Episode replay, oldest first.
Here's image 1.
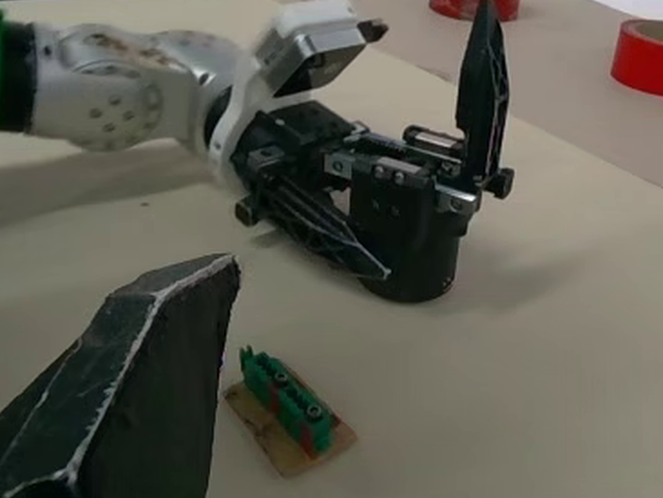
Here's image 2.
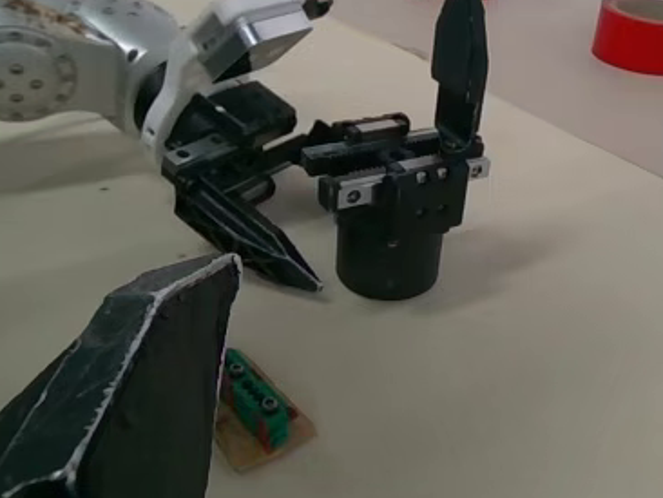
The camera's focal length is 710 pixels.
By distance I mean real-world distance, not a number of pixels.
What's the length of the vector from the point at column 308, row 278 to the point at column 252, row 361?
~5.0 centimetres
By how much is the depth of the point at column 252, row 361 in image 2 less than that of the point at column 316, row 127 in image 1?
7.1 centimetres
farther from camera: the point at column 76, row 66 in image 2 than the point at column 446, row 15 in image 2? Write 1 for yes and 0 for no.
1
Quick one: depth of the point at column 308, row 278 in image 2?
~31.1 centimetres
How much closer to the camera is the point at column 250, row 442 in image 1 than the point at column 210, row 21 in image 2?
5.1 centimetres
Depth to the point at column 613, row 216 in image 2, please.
~37.6 centimetres
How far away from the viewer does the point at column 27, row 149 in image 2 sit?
~41.9 centimetres
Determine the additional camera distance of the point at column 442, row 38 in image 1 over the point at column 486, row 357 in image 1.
~39.3 centimetres
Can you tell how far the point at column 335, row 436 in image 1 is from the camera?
~25.7 centimetres
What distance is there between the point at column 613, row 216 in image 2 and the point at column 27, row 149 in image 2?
~32.8 centimetres
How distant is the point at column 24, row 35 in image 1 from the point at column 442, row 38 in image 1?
~43.1 centimetres
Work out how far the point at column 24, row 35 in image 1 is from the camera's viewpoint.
~35.7 centimetres
